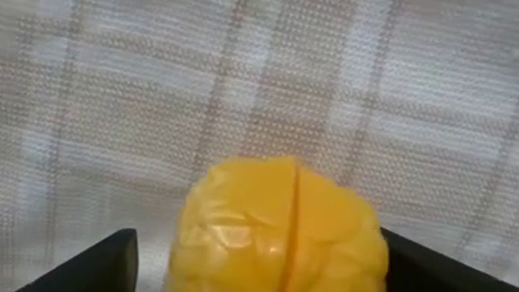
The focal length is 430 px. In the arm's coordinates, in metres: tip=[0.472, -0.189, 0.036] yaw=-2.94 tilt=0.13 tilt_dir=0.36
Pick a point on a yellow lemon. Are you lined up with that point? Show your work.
Yellow lemon: at (276, 270)
Going straight down, the gripper lands at: (257, 245)
Offset right in the picture ≈ 0.004 m
Offset up in the picture ≈ 0.011 m (as if seen from straight overhead; perspective puts the point's pixel below the landing spot)
Picture right, in the arm's axes = (cos(yaw), sin(yaw)) = (cos(-2.94), sin(-2.94)) = (-0.980, -0.200)
Picture up, in the arm's axes = (-sin(yaw), cos(yaw)) = (0.200, -0.980)
Move = offset right · picture right + offset up · picture up = 0.004 · (-0.980, -0.200) + 0.011 · (0.200, -0.980) = (-0.002, -0.012) m
Target = tip + move = (0.472, -0.189) + (-0.002, -0.012) = (0.470, -0.201) m
Length of the move = √((-0.002)² + (-0.012)²) = 0.012 m
Lined up (within 0.02 m)? 0.012 < 0.02, so yes
